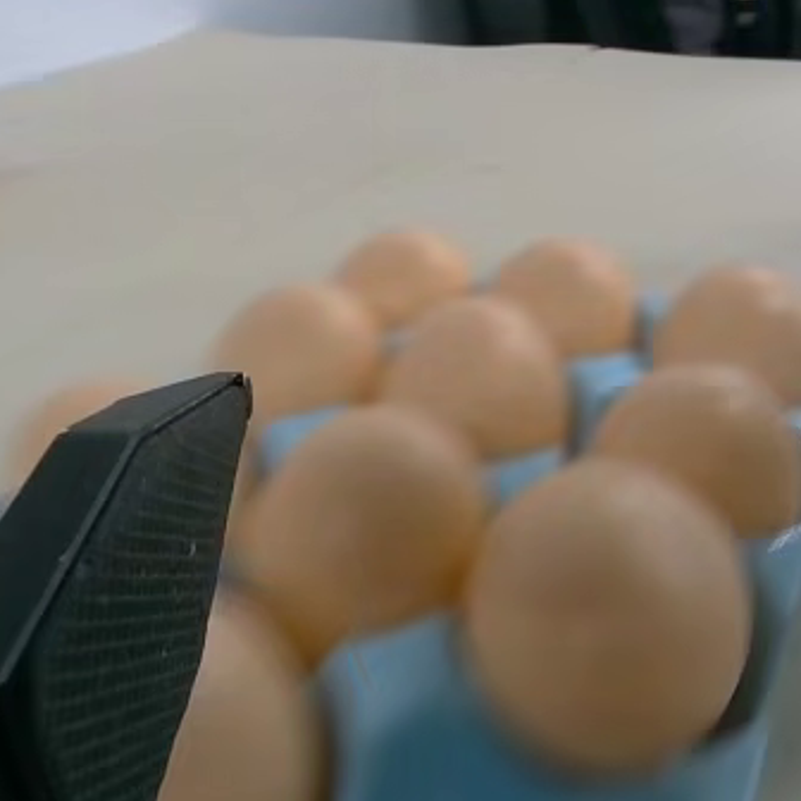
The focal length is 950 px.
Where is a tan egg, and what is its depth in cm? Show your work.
Pixel: (609, 616)
Endpoints: (472, 576), (745, 662)
Size in pixels = √((745 - 472)² + (662 - 576)²) = 286 px
Actual size ≈ 4.1 cm
Distance from the camera = focal length · actual size / size in pixels = 950 · 4.1 / 286 = 13.6 cm
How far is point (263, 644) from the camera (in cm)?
13.0
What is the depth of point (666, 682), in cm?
12.6
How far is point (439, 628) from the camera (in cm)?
14.1
